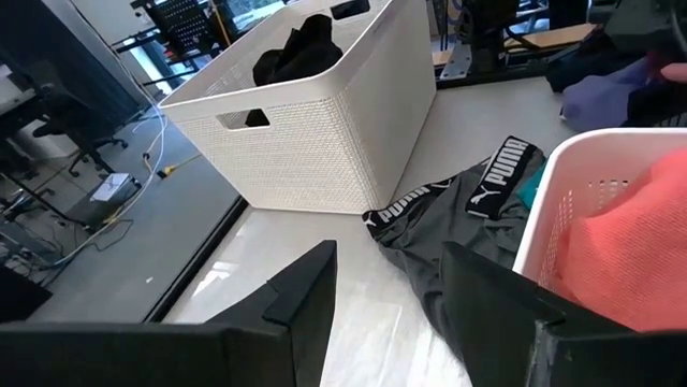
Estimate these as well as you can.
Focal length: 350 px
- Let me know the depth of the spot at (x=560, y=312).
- Roughly 2.4 in.
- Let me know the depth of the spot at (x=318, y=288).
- Roughly 3.1 in.
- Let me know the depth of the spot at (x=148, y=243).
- Roughly 91.9 in.
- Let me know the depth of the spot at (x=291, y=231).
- Roughly 21.2 in.
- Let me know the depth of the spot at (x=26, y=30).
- Roughly 135.7 in.
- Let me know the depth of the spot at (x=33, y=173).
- Roughly 141.8 in.
